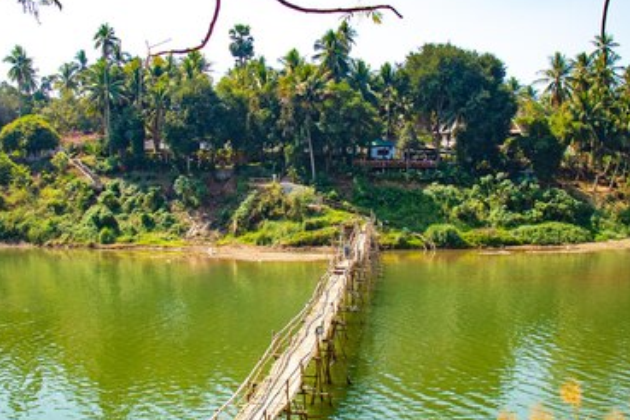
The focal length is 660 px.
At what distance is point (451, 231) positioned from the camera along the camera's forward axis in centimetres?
4554

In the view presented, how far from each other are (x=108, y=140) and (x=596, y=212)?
38399 mm

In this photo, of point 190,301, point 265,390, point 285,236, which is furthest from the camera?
point 285,236

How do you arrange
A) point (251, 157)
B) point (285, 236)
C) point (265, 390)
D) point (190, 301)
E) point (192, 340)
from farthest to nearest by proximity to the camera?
point (251, 157) > point (285, 236) > point (190, 301) > point (192, 340) > point (265, 390)

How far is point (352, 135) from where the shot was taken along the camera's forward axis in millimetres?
50536

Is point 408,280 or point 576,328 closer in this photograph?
point 576,328

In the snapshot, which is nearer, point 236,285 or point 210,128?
point 236,285

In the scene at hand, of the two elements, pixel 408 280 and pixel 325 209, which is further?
pixel 325 209

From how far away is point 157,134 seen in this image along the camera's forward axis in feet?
181

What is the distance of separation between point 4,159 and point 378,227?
34229 millimetres

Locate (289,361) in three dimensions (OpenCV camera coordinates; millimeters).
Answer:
(-661, 3791, 16790)

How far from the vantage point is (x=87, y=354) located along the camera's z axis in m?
21.9

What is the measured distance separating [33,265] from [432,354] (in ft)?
97.3

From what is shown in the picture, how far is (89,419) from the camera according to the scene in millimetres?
16279

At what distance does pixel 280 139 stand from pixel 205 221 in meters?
8.77

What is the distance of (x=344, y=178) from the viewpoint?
5318 centimetres

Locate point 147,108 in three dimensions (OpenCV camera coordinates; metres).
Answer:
(-13.74, -8.33, 53.62)

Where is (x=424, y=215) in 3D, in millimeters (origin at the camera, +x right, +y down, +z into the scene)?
(7821, 411, 48450)

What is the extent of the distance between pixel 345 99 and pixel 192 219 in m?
14.7

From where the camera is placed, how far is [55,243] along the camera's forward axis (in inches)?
1942

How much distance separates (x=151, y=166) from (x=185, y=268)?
712 inches

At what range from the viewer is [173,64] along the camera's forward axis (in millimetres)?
55737

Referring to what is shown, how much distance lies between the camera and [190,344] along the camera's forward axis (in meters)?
22.6
